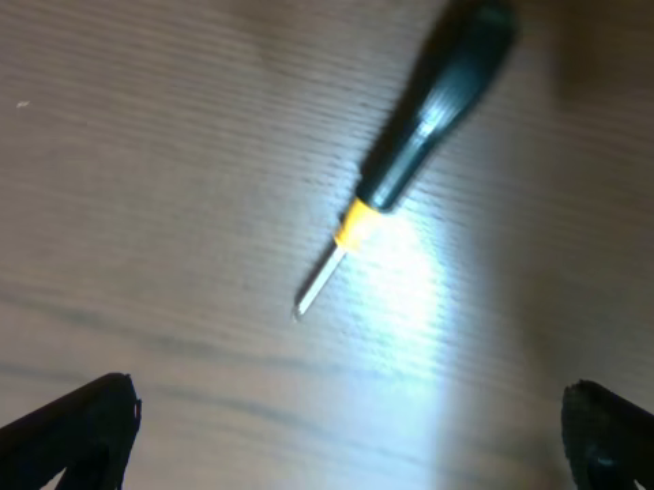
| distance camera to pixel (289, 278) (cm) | 20.1 |
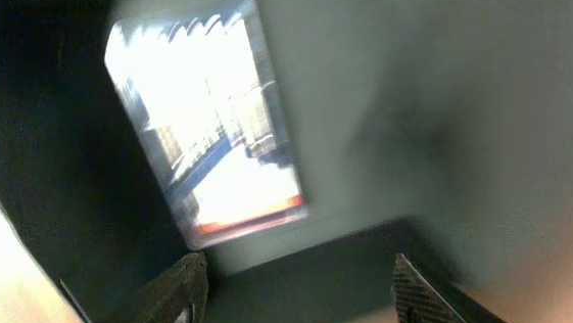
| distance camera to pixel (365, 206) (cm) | 23.5 |
